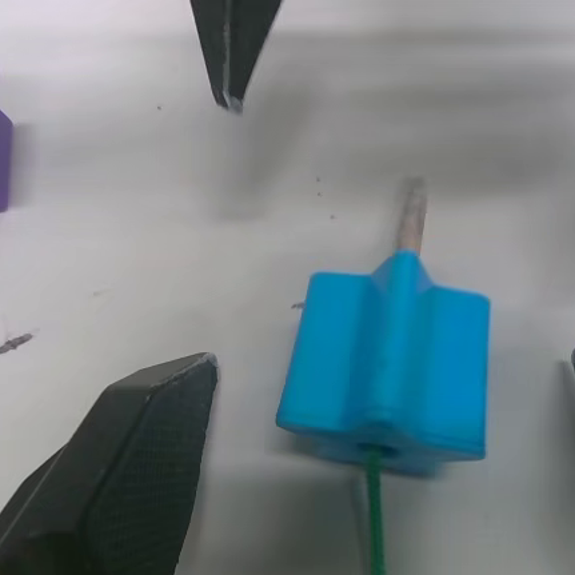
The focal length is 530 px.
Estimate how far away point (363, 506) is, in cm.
9.4
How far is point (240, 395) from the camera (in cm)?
10.4
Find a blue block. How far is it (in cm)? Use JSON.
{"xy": [388, 368], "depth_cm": 7.9}
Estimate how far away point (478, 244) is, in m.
0.121
